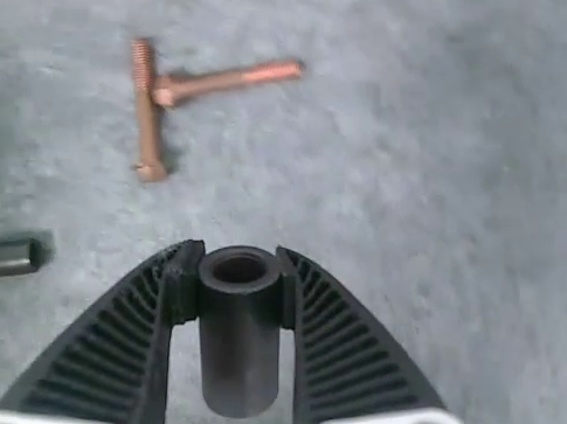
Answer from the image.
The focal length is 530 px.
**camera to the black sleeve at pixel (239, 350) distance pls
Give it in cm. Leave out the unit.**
12.3

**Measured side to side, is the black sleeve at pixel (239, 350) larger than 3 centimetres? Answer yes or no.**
no

